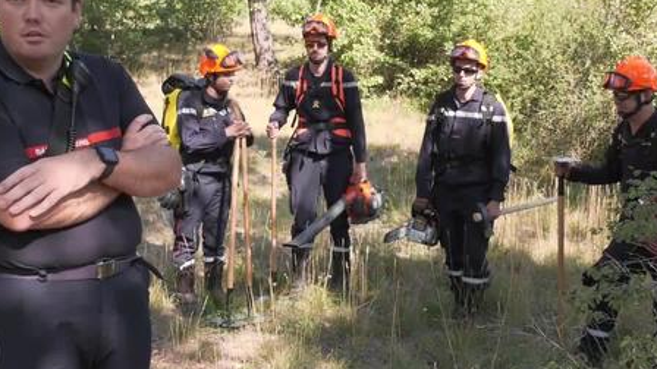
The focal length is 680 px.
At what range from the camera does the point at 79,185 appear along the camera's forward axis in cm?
191

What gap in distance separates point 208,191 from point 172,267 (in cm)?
123

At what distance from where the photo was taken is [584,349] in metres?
4.29

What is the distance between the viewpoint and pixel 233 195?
17.8 feet

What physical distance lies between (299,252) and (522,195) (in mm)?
3275

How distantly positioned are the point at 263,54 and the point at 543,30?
787 centimetres

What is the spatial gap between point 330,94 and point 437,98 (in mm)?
949

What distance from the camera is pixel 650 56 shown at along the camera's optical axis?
840 centimetres

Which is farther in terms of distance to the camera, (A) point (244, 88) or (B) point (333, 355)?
(A) point (244, 88)

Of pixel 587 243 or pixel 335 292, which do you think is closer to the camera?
pixel 335 292

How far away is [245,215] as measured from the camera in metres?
5.46

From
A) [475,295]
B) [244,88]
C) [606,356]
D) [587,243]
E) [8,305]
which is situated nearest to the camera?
[8,305]

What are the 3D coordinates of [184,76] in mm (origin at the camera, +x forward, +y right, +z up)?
(5515, -1185, 885)

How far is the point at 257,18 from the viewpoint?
626 inches

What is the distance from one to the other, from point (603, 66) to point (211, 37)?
13511mm

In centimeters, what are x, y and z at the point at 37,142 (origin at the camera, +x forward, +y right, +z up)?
(198, -85, 12)

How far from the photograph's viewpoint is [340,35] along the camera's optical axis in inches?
528

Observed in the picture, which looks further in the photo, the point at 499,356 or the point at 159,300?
the point at 159,300

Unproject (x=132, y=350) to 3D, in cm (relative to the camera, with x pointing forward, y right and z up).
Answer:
(207, -59, -50)

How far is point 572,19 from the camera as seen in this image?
9.56 meters

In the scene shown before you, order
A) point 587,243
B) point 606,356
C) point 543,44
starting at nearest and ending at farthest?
point 606,356 → point 587,243 → point 543,44

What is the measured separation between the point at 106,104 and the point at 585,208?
6.39 metres

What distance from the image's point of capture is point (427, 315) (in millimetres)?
5267
